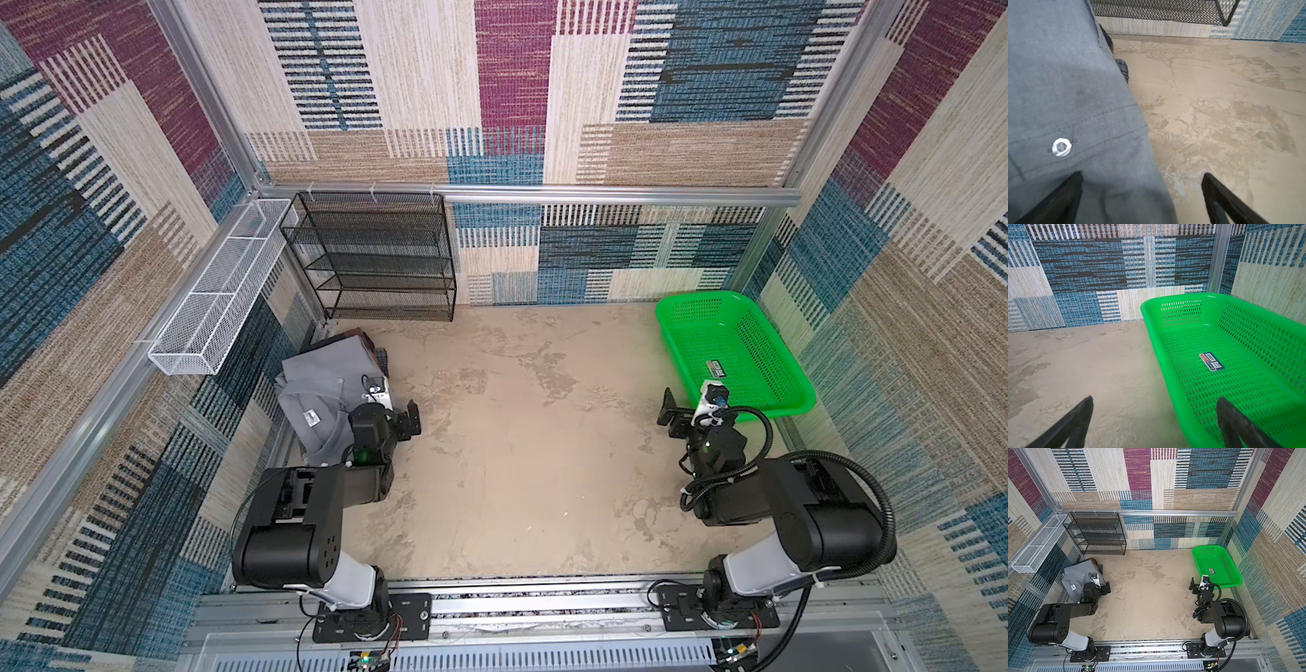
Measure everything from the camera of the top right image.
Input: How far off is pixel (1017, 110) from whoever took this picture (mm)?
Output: About 70 mm
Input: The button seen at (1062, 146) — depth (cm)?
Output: About 7.9 cm
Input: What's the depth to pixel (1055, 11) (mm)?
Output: About 89 mm
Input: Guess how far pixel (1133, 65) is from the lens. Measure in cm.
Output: About 27.8 cm
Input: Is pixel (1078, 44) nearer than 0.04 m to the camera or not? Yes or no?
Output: No
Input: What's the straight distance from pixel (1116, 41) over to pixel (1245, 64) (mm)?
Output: About 328 mm
